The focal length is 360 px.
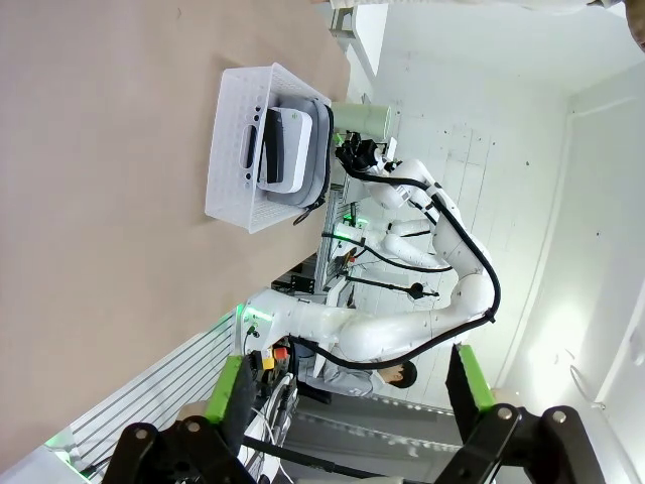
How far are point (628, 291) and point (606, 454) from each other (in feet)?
3.37

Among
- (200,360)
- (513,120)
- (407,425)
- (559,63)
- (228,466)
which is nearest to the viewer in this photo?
(228,466)

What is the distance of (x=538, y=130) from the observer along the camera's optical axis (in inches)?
115.08

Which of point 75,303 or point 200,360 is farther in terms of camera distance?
point 200,360

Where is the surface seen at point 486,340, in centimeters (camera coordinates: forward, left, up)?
(353.9, -164.9, -83.7)

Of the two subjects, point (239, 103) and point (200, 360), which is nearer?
point (239, 103)

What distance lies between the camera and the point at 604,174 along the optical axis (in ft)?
7.11

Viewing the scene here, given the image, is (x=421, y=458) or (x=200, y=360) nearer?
(x=200, y=360)

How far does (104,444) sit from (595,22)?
9.412 ft

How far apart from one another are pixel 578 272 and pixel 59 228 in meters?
3.12

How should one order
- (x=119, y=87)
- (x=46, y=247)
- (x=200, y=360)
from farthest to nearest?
1. (x=200, y=360)
2. (x=119, y=87)
3. (x=46, y=247)

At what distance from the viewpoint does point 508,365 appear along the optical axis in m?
3.49

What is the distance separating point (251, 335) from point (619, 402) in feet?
7.17

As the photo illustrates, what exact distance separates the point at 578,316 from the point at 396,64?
2.83m

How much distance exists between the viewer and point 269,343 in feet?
3.46

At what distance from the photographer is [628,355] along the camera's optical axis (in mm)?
1640

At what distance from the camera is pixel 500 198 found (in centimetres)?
319.1

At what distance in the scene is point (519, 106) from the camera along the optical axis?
293.2cm

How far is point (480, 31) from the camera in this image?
7.541 ft

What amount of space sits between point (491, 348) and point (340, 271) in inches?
80.73

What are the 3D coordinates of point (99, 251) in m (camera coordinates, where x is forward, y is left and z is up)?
(0.294, 0.215, 0.009)

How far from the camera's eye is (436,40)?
8.970 feet

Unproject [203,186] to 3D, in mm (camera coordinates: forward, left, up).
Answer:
(448, 165, 97)
